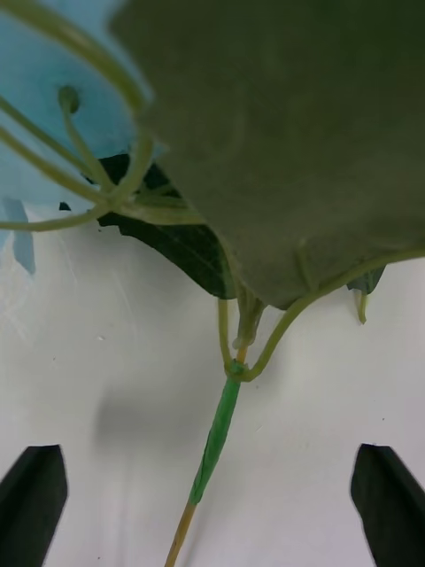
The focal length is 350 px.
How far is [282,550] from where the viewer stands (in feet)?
0.467

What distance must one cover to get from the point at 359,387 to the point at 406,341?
0.096 ft

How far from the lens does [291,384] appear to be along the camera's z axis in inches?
5.54

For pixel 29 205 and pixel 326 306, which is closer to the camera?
pixel 29 205

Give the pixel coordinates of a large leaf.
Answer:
[292, 134]

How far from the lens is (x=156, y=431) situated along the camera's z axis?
13.1 cm

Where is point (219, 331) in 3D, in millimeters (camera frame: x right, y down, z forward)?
(3, 19, 134)

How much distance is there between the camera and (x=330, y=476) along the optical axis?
0.477ft

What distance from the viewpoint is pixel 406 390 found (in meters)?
0.151

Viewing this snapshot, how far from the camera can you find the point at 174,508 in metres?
0.133

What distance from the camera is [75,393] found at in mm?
125

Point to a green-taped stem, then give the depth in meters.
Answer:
(213,434), 0.135 meters

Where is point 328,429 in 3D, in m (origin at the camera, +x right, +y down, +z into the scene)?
(0.049, 0.061, 0.144)

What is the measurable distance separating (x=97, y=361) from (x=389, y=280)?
0.123 meters

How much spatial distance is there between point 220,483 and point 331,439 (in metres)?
0.050

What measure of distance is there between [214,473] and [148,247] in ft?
0.302

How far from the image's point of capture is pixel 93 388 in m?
0.126

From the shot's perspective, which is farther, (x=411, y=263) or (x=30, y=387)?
(x=411, y=263)

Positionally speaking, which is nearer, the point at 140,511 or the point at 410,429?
the point at 140,511
